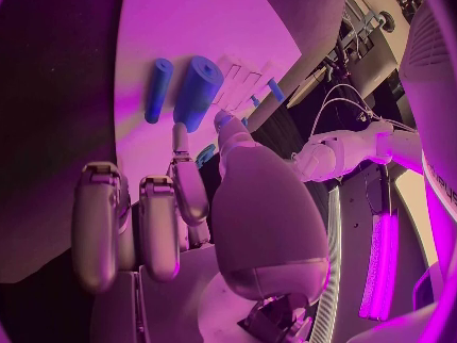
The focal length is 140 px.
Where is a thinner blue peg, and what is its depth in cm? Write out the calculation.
Pixel: (159, 87)
Opposite edges: (152, 122), (165, 59)
Size in pixels = √((165 − 152)² + (122 − 59)²) = 64 px
Actual size ≈ 4.7 cm
Distance from the camera = focal length × actual size ÷ size in pixels = 140 × 4.7 ÷ 64 = 10.3 cm
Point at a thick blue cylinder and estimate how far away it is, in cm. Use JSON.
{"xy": [197, 93], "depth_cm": 11.5}
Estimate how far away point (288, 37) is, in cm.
17.7
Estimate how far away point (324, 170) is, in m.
0.320
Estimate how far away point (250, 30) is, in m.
0.124
